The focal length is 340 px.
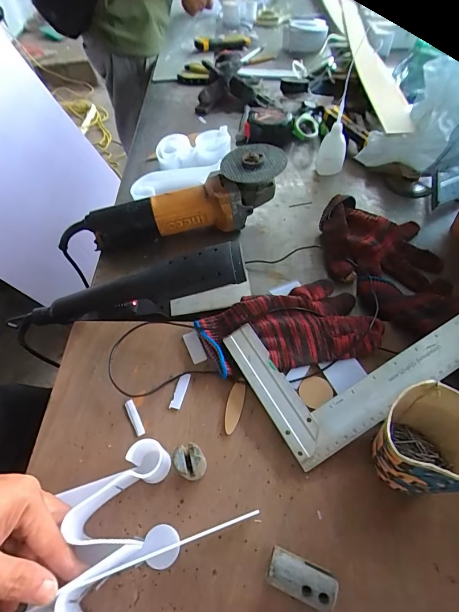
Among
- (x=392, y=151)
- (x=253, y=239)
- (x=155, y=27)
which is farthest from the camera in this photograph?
(x=155, y=27)

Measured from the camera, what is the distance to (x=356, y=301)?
1.422 feet

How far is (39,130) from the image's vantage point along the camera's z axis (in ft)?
4.205

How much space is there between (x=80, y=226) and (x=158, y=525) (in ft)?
1.236

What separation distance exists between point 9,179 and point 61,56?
1.250 meters

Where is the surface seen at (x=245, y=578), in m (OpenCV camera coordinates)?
(0.013, 0.218, 0.276)

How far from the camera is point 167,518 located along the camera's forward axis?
0.301m

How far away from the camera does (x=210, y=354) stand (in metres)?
0.381

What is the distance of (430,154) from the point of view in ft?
1.384

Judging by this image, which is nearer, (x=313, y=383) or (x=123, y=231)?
(x=313, y=383)

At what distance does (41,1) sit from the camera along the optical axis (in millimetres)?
745

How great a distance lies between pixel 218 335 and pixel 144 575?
0.220m

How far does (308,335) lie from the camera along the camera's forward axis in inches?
15.02

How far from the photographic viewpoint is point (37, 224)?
130.1cm

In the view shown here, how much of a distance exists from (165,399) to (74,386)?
10.2 cm

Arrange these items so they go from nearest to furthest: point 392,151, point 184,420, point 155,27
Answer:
point 184,420 < point 392,151 < point 155,27

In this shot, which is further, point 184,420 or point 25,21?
point 25,21

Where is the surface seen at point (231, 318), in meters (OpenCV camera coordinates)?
(0.002, 0.014, 0.393)

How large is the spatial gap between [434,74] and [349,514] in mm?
490

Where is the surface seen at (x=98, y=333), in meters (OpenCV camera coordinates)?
(-0.155, 0.033, 0.405)

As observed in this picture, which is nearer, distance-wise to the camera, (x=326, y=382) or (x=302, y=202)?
(x=326, y=382)

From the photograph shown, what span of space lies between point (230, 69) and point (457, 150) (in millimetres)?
487

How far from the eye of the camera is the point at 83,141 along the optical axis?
144.8cm
